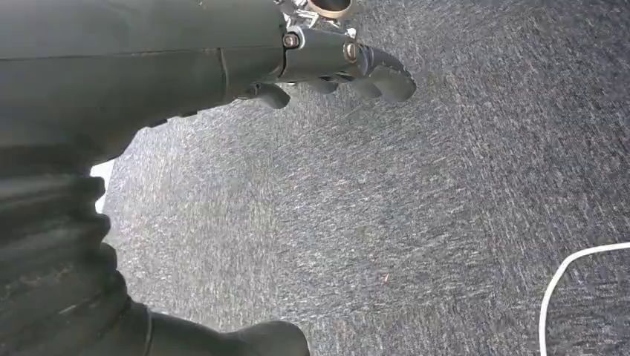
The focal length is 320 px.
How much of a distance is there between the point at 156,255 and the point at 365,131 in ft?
2.457

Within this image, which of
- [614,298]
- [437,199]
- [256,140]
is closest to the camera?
[614,298]

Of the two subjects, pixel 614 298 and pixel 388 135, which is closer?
pixel 614 298

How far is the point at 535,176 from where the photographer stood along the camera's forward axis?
47.9cm

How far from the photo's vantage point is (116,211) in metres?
1.189

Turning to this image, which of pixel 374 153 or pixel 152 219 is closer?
pixel 374 153

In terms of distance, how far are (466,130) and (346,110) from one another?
0.872 feet

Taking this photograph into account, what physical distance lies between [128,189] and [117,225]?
13.7 cm

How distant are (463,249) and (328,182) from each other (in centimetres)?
30.1

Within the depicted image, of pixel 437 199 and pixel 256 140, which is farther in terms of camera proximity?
pixel 256 140

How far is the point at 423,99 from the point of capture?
2.051ft

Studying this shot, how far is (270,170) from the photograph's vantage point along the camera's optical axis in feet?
2.619

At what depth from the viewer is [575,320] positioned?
40.7 centimetres

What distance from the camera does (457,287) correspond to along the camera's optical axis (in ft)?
1.625

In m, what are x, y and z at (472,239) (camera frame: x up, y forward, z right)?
(-0.096, 0.501, 0.241)

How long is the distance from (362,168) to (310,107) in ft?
0.753

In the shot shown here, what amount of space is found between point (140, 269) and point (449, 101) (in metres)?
1.004

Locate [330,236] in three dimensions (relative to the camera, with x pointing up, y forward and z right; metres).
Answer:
(-0.117, 0.651, 0.021)

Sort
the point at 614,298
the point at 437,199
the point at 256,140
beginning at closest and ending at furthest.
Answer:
the point at 614,298 < the point at 437,199 < the point at 256,140

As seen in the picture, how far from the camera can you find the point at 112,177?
1286 millimetres

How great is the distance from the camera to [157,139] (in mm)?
1168

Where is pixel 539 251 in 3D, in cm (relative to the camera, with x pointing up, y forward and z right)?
(-10.2, 44.8, 31.2)

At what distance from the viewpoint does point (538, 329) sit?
42.3 centimetres
